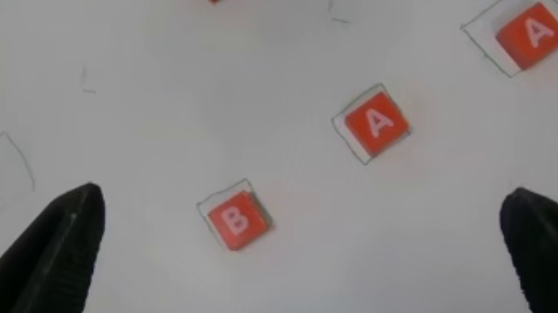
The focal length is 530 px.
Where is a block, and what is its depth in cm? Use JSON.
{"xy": [532, 35], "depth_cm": 33.8}
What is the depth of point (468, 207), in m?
0.348
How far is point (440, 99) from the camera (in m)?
0.355
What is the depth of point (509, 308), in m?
0.339
